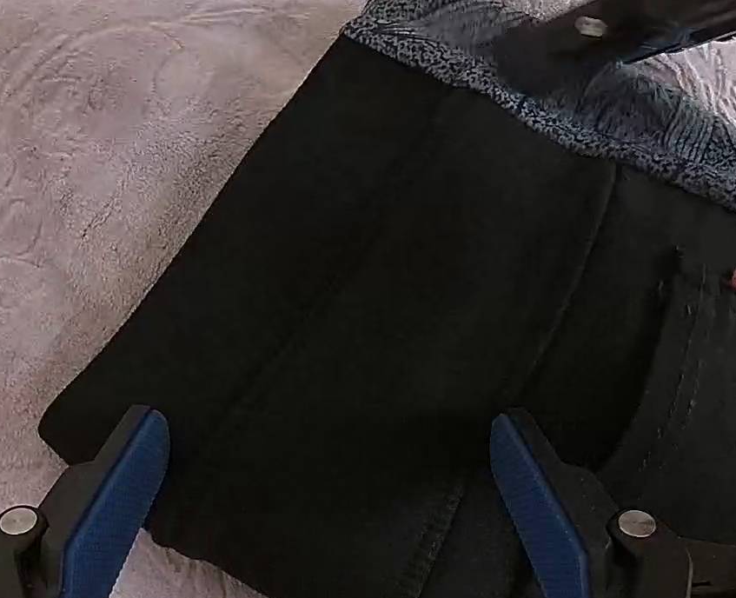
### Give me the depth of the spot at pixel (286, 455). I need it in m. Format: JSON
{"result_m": 0.106}

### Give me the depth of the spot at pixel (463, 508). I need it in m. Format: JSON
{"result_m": 0.104}

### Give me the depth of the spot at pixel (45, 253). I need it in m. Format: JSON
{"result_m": 0.121}

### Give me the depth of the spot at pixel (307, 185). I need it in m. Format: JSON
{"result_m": 0.130}

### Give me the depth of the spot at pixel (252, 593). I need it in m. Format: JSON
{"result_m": 0.105}

